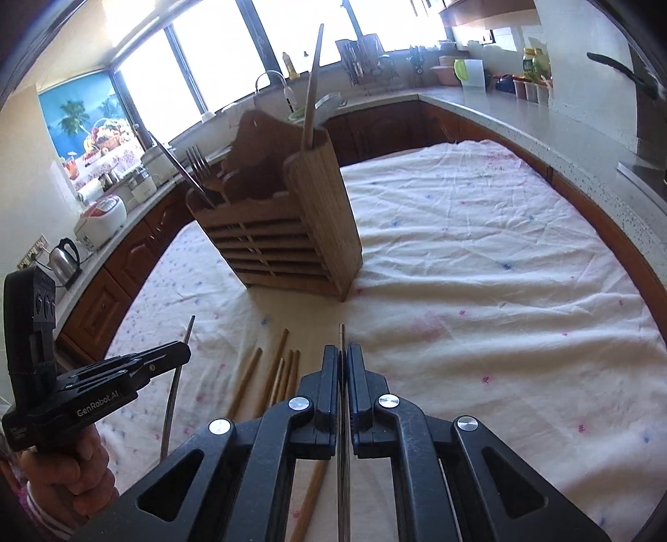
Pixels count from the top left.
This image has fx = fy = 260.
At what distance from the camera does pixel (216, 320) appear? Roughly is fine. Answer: 28 centimeters
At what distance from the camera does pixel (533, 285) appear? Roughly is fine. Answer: 18 centimeters
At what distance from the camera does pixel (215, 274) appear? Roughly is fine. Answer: 35 centimeters
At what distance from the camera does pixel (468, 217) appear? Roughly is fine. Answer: 27 centimeters
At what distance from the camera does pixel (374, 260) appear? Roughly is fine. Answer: 27 centimeters
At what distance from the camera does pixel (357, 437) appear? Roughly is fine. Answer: 6 centimeters
